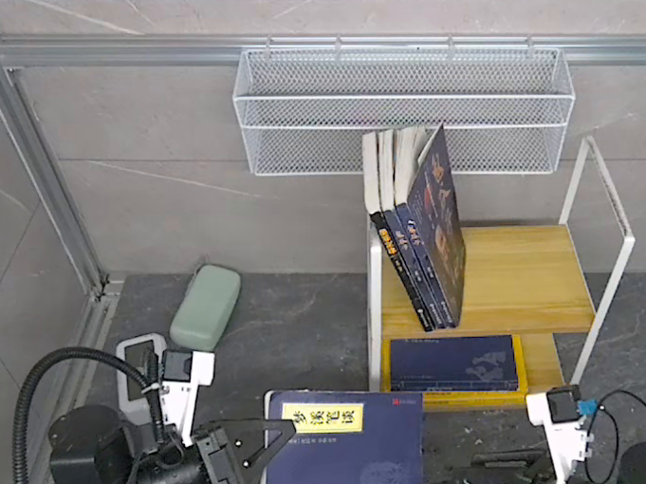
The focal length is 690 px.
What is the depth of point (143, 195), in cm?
114.6
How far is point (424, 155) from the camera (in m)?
0.790
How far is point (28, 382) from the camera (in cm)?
54.8
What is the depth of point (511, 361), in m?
1.019
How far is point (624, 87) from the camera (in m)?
1.008
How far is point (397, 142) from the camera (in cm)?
82.3
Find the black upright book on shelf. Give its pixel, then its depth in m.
(370, 155), 0.791 m
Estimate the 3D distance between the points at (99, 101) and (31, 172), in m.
0.158
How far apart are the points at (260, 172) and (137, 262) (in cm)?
39.0
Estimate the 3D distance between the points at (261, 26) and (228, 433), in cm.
57.3
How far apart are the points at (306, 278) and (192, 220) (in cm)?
22.1
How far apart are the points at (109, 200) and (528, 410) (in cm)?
84.7
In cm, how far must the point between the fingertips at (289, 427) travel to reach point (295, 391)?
3.7
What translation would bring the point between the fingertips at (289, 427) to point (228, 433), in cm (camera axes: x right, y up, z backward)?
-5.1, 0.1, 5.1
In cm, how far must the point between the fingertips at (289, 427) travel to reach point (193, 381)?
11.1
